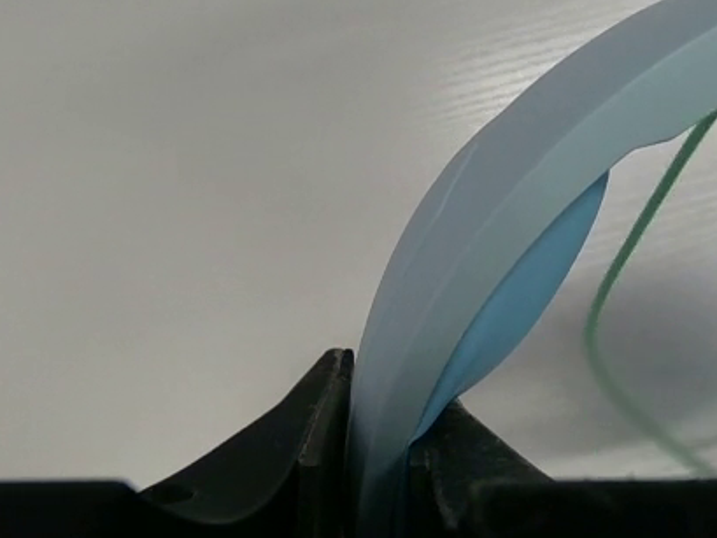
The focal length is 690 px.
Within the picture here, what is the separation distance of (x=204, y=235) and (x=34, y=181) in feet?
0.275

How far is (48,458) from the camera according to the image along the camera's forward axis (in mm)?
318

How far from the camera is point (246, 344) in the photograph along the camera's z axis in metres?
0.306

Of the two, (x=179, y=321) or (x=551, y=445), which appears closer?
(x=551, y=445)

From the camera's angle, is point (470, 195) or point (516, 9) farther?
point (516, 9)

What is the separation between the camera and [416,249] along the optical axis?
0.097 meters

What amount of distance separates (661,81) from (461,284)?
0.034m

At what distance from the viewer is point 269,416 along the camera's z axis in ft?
0.342

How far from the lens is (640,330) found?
282 millimetres

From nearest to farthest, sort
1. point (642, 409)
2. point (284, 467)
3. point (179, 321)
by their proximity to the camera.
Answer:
1. point (284, 467)
2. point (642, 409)
3. point (179, 321)

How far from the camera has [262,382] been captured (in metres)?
0.305

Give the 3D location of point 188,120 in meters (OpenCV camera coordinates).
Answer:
(-0.075, -0.066, 0.313)

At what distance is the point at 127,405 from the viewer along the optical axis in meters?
0.313

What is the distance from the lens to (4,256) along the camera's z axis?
32.3 centimetres

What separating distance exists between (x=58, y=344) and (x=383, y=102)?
18.2 centimetres

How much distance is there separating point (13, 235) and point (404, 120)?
0.186m

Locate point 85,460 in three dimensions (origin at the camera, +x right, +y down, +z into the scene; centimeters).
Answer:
(-12.3, 8.7, 31.6)

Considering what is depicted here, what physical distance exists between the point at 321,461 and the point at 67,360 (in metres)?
0.262

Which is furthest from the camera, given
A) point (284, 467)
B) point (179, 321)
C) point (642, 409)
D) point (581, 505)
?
point (179, 321)

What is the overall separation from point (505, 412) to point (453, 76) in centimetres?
14.7

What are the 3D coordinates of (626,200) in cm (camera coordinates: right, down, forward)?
(11.4, -2.9, 28.4)

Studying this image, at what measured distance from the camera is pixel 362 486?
0.095m

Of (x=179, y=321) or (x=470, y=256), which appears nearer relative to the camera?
(x=470, y=256)
